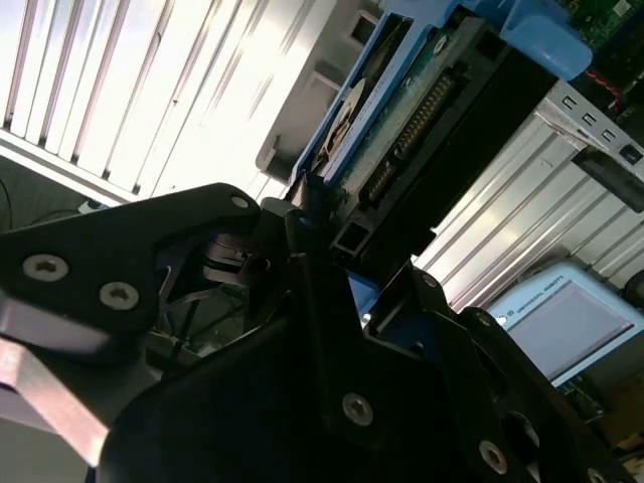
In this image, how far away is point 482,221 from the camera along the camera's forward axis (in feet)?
1.776

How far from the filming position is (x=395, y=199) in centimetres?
10.9

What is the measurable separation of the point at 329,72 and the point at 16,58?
347 millimetres

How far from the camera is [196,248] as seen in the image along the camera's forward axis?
0.098m

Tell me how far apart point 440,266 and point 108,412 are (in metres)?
0.561

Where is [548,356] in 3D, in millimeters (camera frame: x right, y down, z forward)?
(374, 191, 647)

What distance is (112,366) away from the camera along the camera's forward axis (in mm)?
66

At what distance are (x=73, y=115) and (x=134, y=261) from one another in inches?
19.46

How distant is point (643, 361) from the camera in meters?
1.854

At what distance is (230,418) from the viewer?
0.061m

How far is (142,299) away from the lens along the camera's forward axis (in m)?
0.070

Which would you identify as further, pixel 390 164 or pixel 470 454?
pixel 390 164

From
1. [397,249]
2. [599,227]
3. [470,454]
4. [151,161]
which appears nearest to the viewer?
[470,454]

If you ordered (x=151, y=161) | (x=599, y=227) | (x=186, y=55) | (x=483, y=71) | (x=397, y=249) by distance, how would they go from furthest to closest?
(x=599, y=227)
(x=151, y=161)
(x=186, y=55)
(x=397, y=249)
(x=483, y=71)

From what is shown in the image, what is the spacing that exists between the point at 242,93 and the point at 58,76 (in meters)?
0.208

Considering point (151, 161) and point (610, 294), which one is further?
point (610, 294)

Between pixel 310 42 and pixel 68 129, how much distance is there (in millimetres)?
309

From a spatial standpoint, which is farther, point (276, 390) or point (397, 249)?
point (397, 249)

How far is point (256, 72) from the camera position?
0.442 m

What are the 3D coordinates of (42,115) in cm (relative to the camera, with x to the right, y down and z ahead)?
(-33.1, -14.8, 47.0)

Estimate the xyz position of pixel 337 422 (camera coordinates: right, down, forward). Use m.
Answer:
(0.003, 0.028, 0.061)

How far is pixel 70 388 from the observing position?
0.199 feet

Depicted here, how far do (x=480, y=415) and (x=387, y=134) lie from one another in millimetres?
77
